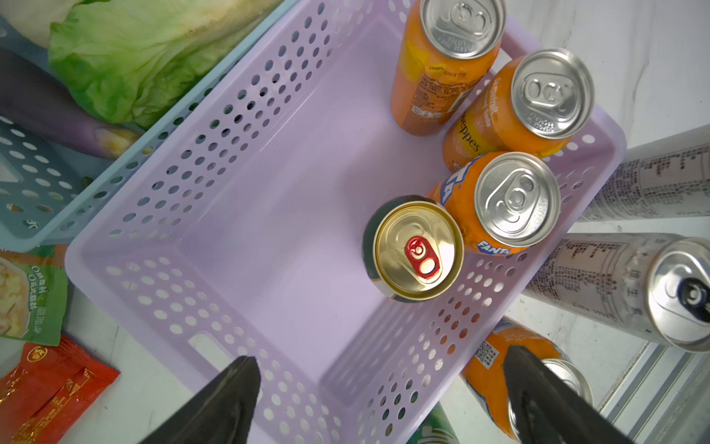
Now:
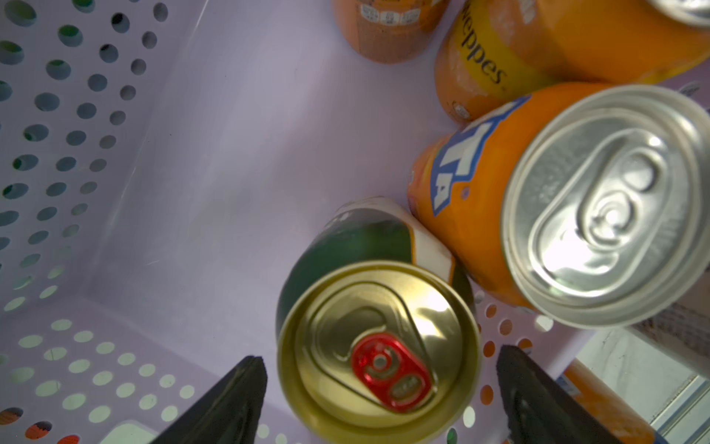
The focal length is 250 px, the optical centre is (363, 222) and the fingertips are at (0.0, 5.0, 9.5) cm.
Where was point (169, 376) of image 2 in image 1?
[227, 316]
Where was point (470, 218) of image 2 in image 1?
[462, 197]
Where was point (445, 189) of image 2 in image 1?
[450, 189]
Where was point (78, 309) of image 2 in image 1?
[174, 254]
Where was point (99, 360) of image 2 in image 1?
[186, 290]
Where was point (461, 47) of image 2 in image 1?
[460, 133]
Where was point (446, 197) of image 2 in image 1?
[450, 192]
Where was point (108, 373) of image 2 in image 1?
[192, 299]
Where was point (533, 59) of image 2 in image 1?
[492, 142]
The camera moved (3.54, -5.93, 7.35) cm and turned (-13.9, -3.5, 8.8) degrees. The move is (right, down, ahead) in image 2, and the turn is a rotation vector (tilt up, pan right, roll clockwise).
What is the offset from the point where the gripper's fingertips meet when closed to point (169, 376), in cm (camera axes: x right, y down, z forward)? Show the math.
Match in image 1: (227, 316)
Lens distortion: small
Corrected for the turn = (227, 316) rotated by (13.9, 3.5, -8.8) degrees = (264, 266)
Shift in y = 266 - 376 = -110 px
Pixels from centre = 266 - 222 = 44 px
Depth = (focal length * move down - pixels from centre * move ahead) / shift = (250 * (-5.93) - 44 * 7.35) / (-110) = (-1482.5 - 323.4) / (-110) = -1805.9 / (-110) = 16.4 cm
Right of the camera: about -12.9 cm
Down from the camera: about 9.5 cm
Offset = (right, down, depth) - fingertips = (-12.9, 9.5, 16.4) - (0.0, 5.0, 9.5) = (-12.9, 4.5, 6.9) cm
Is that point where the fingertips would close? no
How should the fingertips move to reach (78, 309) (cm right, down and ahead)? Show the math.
Match in image 1: (174, 254)
Lens distortion: small
Corrected for the turn = (174, 254) rotated by (13.9, 3.5, -8.8) degrees = (202, 219)
Shift in x = 202 - 78 = 124 px
Pixels from centre = 202 - 363 = -161 px
Depth = (focal length * move right - pixels from centre * move ahead) / shift = (250 * 3.54 - (-161) * 7.35) / 124 = (885 - (-1183.35)) / 124 = 2068.35 / 124 = 16.7 cm
Right of the camera: about -19.2 cm
Down from the camera: about 5.4 cm
Offset = (right, down, depth) - fingertips = (-19.2, 5.4, 16.7) - (0.0, 5.0, 9.5) = (-19.2, 0.4, 7.2) cm
Is that point where the fingertips would close? no
